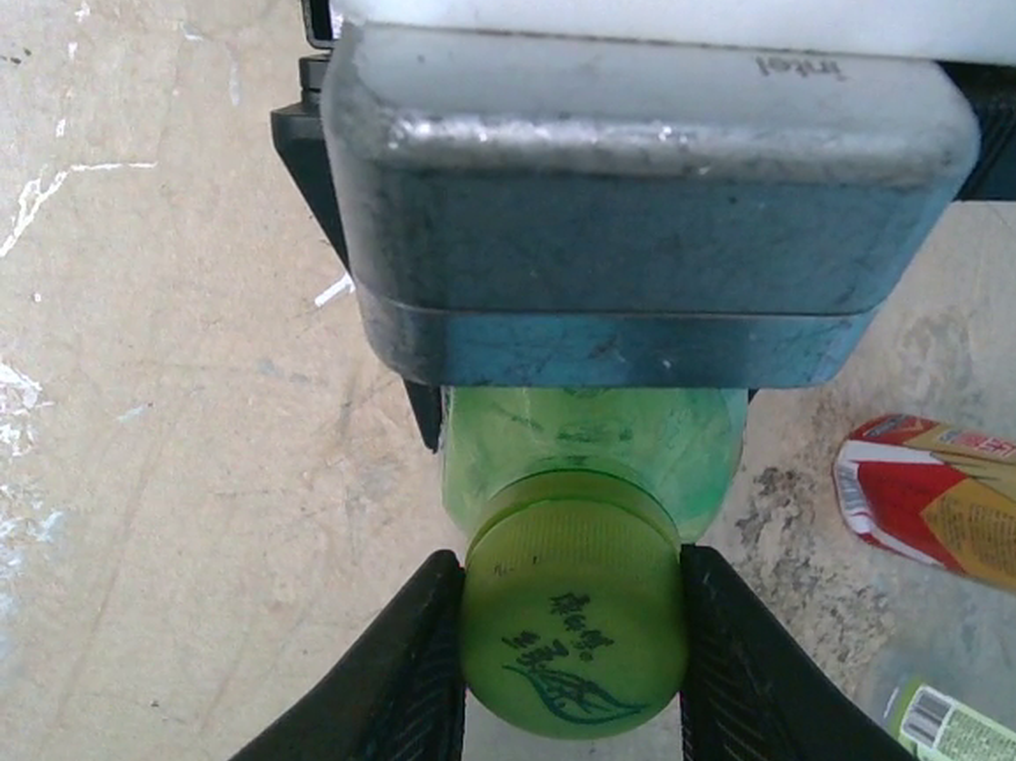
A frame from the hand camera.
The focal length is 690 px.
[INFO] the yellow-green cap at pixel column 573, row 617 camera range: 0.087 m.
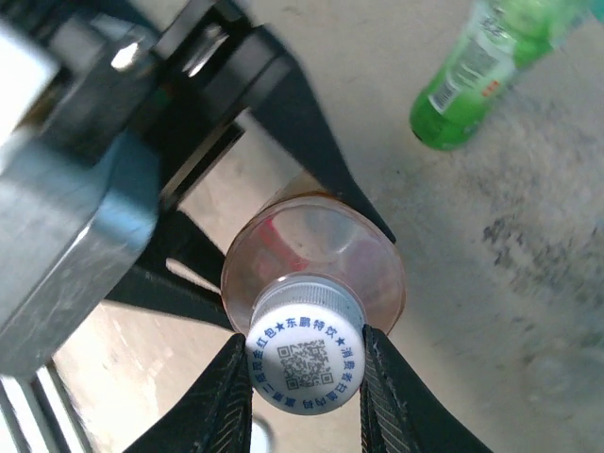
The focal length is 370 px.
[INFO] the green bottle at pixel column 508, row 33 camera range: 0.243 m.
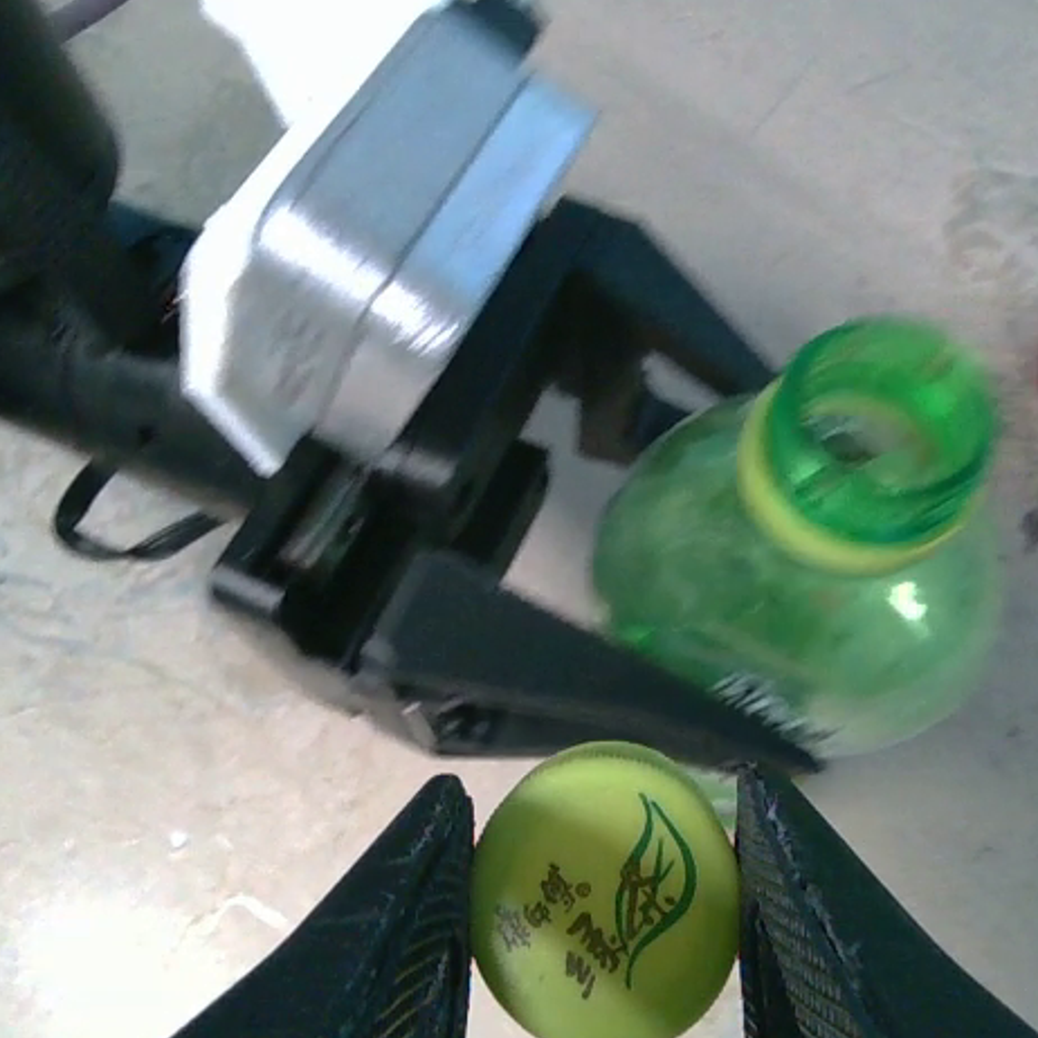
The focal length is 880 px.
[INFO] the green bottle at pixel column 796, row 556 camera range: 0.117 m.
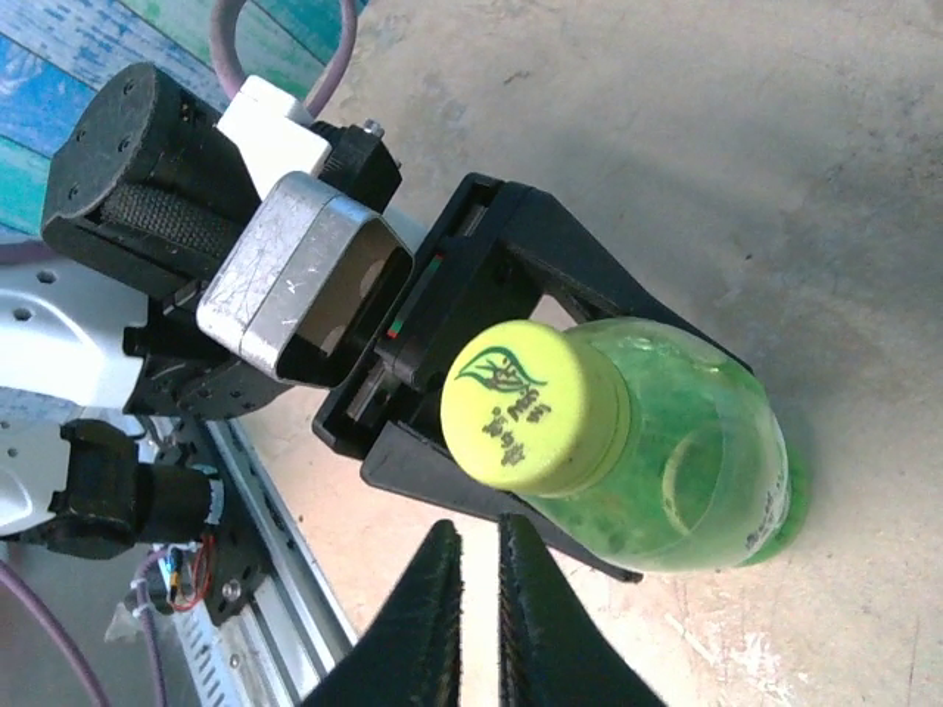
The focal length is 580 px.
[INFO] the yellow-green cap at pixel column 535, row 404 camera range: 0.095 m.
